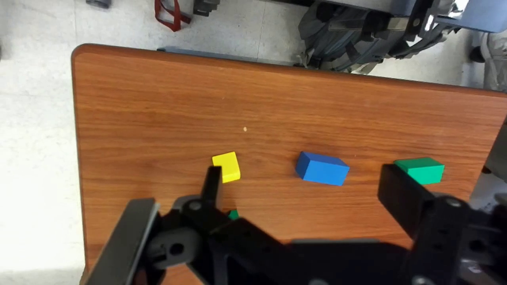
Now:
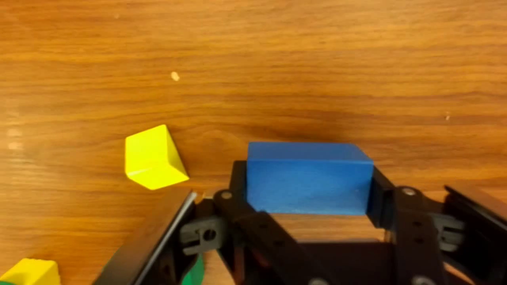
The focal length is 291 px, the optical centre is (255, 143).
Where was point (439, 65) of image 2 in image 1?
[355, 135]
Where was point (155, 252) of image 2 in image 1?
on the gripper
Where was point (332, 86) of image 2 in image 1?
[313, 140]
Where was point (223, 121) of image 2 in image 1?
[263, 151]
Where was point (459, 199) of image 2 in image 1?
on the gripper
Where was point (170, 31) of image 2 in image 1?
[248, 108]
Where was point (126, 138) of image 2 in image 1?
[213, 157]
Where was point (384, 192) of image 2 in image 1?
on the gripper
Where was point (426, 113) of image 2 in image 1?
[347, 153]
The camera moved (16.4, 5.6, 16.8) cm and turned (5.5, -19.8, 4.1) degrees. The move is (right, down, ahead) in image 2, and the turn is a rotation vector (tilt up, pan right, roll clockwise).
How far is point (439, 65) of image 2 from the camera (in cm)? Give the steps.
Same point in image 1: (355, 135)
Lens distortion: small
Without the rotation = (355, 135) rotated by (-5.5, 19.8, -4.1) degrees = (489, 152)
Disparity in y = 152 - 65 = 87 px
Pixels from centre = 152 - 143 = 9 px
Depth = (focal length * move down - pixels from centre * move ahead) / disparity = (291 * 5.6 - 9 * 16.8) / 87 = (1629.6 - 151.2) / 87 = 1478.4 / 87 = 17.0 cm
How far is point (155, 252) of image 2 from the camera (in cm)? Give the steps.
Same point in image 1: it moves with the camera, so can't triangulate
Depth ~ 8.8 cm
